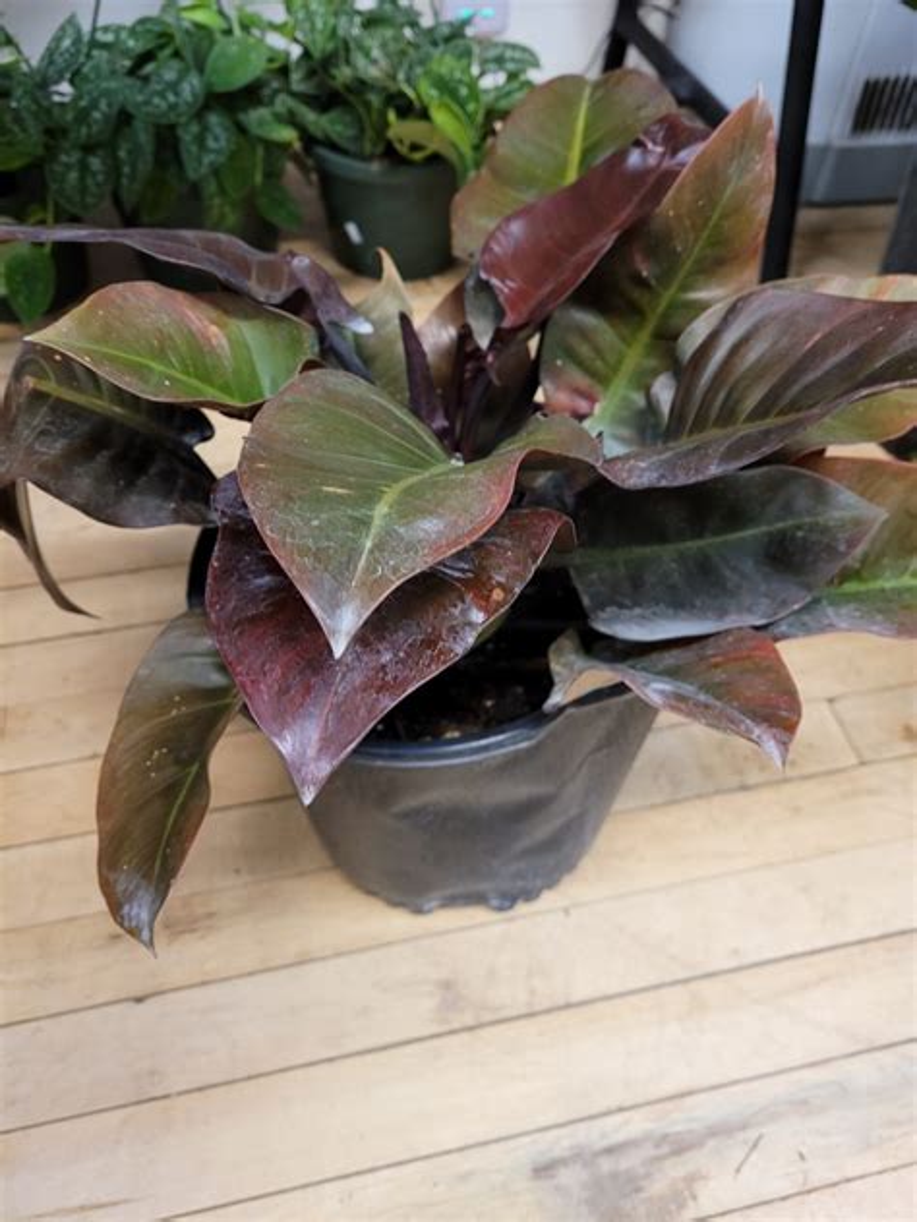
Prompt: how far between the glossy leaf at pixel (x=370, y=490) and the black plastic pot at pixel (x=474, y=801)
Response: It comes to 25.9 centimetres.

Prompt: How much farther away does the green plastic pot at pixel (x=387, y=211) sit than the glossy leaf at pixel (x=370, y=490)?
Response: The green plastic pot at pixel (x=387, y=211) is farther by 81.5 centimetres.

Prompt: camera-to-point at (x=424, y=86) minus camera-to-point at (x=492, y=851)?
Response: About 42.0 centimetres further away.

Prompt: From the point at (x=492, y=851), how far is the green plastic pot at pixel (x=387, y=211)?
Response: Close to 72.9 centimetres.

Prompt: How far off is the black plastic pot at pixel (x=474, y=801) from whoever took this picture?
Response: It's 90.2 centimetres away.

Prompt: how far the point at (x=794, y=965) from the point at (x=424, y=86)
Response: About 77.3 centimetres.

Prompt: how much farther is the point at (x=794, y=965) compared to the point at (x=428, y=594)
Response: About 28.4 centimetres further away.

